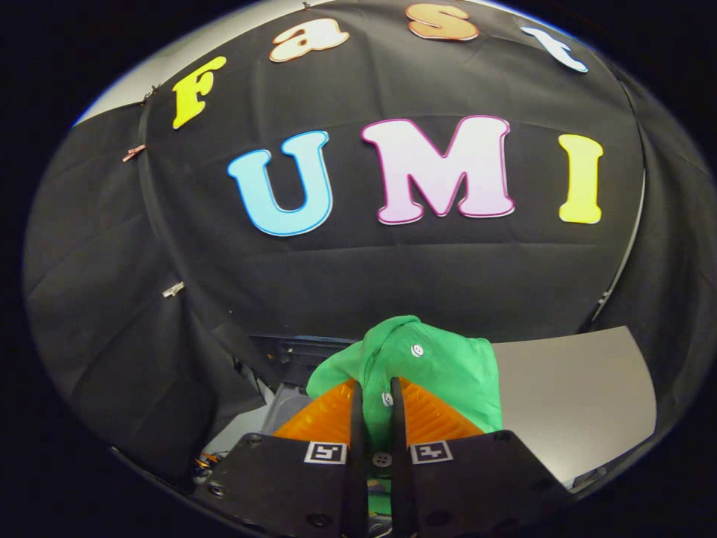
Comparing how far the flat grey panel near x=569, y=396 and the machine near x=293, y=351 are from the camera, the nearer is the flat grey panel.
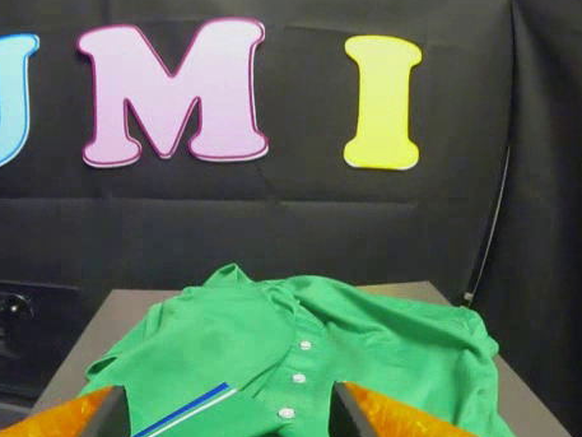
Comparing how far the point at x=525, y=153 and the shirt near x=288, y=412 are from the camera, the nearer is the shirt near x=288, y=412.
